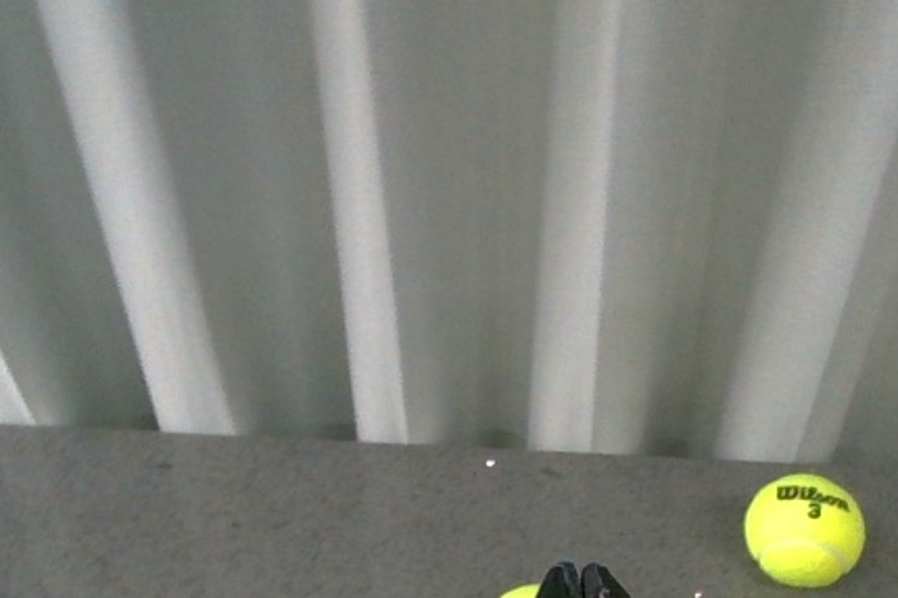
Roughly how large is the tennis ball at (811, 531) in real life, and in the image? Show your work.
Real size ~ 6.7 cm
Edge pixels: (746, 531), (863, 531)
Apparent size = 863 - 746 = 117 px
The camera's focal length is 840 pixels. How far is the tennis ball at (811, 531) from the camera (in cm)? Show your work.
Distance from the camera = focal length * real size / apparent size = 840 * 6.7 / 117 = 48.1 cm
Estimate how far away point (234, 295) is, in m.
0.58
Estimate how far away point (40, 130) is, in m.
0.53
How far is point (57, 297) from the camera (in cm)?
60.1
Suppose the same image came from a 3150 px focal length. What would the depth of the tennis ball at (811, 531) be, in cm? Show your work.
Distance from the camera = focal length * real size / apparent size = 3150 * 6.7 / 117 = 180.4 cm
